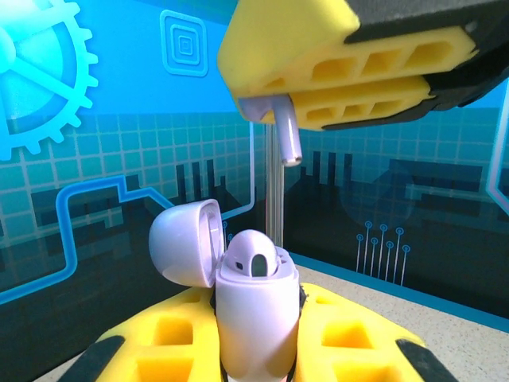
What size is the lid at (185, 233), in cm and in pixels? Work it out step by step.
True size: about 2.0 cm
Opposite edges: (182, 204), (191, 286)
Size in pixels = sqrt((191 - 182)^2 + (286 - 204)^2) = 82 px
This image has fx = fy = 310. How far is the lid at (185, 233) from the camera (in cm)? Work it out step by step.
Depth = focal length * true size / size in pixels = 310 * 2.0 / 82 = 7.6 cm
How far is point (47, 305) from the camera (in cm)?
48.6
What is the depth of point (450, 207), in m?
0.642
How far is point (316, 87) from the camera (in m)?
0.086
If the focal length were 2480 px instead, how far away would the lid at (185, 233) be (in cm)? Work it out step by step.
Depth = focal length * true size / size in pixels = 2480 * 2.0 / 82 = 60.5 cm
